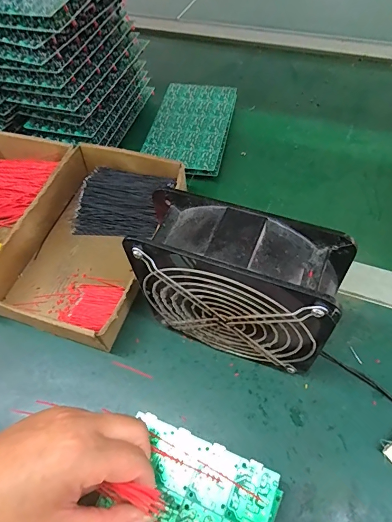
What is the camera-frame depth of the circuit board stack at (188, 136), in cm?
51.8
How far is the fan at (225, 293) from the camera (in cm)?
30.1
